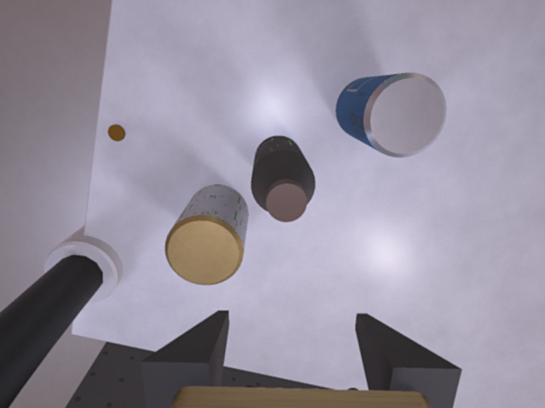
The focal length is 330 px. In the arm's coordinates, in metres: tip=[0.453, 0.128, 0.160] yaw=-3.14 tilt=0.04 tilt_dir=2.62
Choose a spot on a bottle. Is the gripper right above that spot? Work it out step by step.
Bottle: at (282, 176)
Where the gripper would land: (276, 182)
Offset right in the image ≈ -0.001 m
Offset up in the image ≈ 0.043 m
Image right, in the arm's axes = (cos(yaw), sin(yaw)) = (cos(-3.14), sin(-3.14)) = (-1.000, -0.002)
Image up, in the arm's axes = (-sin(yaw), cos(yaw)) = (0.002, -1.000)
Move = offset right * image right + offset up * image up = -0.001 * (-1.000, -0.002) + 0.043 * (0.002, -1.000) = (0.001, -0.043) m
New position = tip + move = (0.453, 0.128) + (0.001, -0.043) = (0.454, 0.085) m
Distance to move = sqrt(0.001^2 + (-0.043)^2) = 0.043 m
Lined up (within 0.02 m)? 0.043 >= 0.02, so no
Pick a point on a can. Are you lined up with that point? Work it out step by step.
Can: at (209, 236)
Where the gripper would land: (276, 182)
Offset right in the image ≈ -0.065 m
Offset up in the image ≈ -0.022 m
Image right, in the arm's axes = (cos(yaw), sin(yaw)) = (cos(-3.14), sin(-3.14)) = (-1.000, -0.002)
Image up, in the arm's axes = (-sin(yaw), cos(yaw)) = (0.002, -1.000)
Move = offset right * image right + offset up * image up = -0.065 * (-1.000, -0.002) + (-0.022) * (0.002, -1.000) = (0.065, 0.022) m
New position = tip + move = (0.453, 0.128) + (0.065, 0.022) = (0.518, 0.150) m
Distance to move = sqrt(0.065^2 + 0.022^2) = 0.069 m
Lined up (within 0.02 m)? 0.069 >= 0.02, so no
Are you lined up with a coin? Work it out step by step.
Coin: at (117, 133)
Where the gripper would land: (276, 182)
Offset right in the image ≈ -0.182 m
Offset up in the image ≈ 0.057 m
Image right, in the arm's axes = (cos(yaw), sin(yaw)) = (cos(-3.14), sin(-3.14)) = (-1.000, -0.002)
Image up, in the arm's axes = (-sin(yaw), cos(yaw)) = (0.002, -1.000)
Move = offset right * image right + offset up * image up = -0.182 * (-1.000, -0.002) + 0.057 * (0.002, -1.000) = (0.182, -0.057) m
New position = tip + move = (0.453, 0.128) + (0.182, -0.057) = (0.635, 0.071) m
Distance to move = sqrt(0.182^2 + (-0.057)^2) = 0.191 m
Lined up (within 0.02 m)? 0.191 >= 0.02, so no
